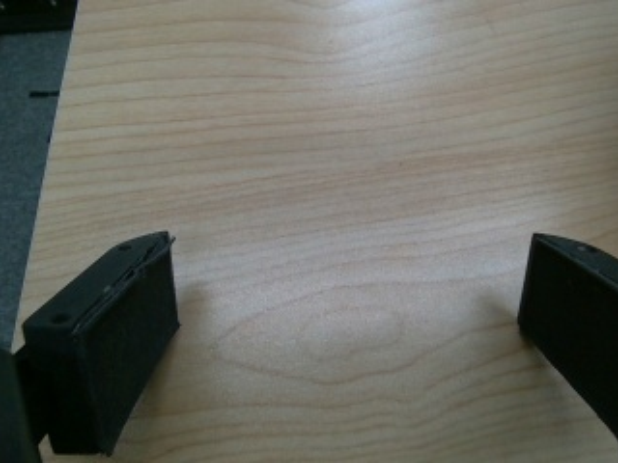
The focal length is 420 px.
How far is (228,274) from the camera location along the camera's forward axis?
106 mm

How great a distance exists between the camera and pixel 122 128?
12.8cm

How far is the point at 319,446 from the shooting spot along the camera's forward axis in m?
0.09

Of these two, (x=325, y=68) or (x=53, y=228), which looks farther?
(x=325, y=68)

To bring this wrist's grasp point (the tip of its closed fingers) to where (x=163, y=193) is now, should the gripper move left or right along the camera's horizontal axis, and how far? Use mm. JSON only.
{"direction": "left", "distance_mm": 51}

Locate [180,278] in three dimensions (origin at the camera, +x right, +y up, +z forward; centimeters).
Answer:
(-3.2, -1.2, 10.6)

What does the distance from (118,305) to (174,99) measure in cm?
8.6

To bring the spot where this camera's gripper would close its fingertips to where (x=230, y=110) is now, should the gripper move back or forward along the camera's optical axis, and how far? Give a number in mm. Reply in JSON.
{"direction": "forward", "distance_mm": 18}

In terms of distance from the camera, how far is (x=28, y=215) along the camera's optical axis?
84.6 centimetres

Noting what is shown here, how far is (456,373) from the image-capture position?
94mm

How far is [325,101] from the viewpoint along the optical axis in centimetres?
13.3

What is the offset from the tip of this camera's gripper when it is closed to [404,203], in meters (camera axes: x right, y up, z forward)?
(0.016, 0.015, 0.002)

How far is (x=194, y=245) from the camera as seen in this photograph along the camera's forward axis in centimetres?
11.0

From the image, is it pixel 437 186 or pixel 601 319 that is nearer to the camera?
pixel 601 319

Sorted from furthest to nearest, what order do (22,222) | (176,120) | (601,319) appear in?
(22,222)
(176,120)
(601,319)

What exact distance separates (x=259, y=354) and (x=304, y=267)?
0.94 inches

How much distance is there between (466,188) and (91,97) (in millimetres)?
119

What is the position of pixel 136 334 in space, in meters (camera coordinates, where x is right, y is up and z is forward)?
(-0.030, -0.018, 0.073)

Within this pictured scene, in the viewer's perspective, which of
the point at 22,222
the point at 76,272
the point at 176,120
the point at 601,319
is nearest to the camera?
the point at 601,319

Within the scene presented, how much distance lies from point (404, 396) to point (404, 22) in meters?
0.13

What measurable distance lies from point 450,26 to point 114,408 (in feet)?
0.51

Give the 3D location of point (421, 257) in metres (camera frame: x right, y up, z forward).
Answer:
(0.029, -0.007, 0.108)

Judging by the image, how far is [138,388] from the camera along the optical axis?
0.243 feet

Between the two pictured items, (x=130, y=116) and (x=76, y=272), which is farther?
(x=130, y=116)

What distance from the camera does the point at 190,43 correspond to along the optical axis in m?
0.15

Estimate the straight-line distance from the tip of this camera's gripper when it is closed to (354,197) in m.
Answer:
0.02
